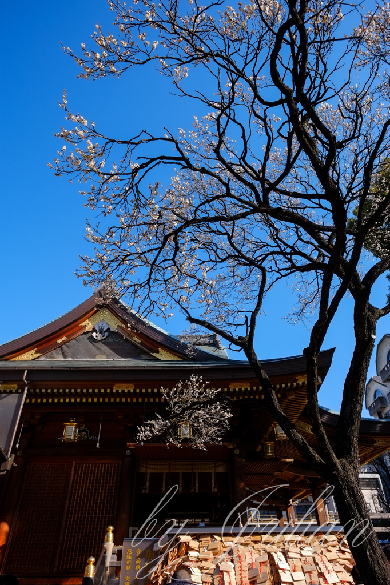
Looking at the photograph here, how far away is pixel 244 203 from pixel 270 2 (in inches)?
116

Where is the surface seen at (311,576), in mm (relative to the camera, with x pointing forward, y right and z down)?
(6020, 1708, 4177)

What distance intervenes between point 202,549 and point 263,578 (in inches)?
39.1

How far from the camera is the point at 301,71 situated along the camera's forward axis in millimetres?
5363

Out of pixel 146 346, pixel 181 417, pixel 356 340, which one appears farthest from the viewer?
pixel 146 346

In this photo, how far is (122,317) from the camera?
11.5 metres

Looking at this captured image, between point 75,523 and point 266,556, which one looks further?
point 75,523

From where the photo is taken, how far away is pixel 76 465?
9461mm

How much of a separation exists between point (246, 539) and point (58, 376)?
500 cm

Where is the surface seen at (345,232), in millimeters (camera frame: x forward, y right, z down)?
(5188, 1899, -756)

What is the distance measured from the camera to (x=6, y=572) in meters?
8.38

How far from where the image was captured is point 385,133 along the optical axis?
5.14 m

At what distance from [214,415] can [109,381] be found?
2409 mm

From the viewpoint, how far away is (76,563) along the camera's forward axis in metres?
8.38

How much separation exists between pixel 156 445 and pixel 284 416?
447cm

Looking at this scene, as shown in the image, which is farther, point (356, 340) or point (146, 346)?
point (146, 346)

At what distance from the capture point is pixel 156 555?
21.2 feet

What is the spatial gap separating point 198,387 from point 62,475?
3.74m

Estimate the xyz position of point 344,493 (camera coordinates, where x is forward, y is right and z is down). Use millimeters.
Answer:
(4477, 1633, 2195)

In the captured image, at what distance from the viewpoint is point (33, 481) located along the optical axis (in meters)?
9.35

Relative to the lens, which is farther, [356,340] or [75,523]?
[75,523]

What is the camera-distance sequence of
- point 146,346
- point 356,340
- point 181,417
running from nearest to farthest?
point 356,340 < point 181,417 < point 146,346

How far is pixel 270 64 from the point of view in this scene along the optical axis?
18.0ft
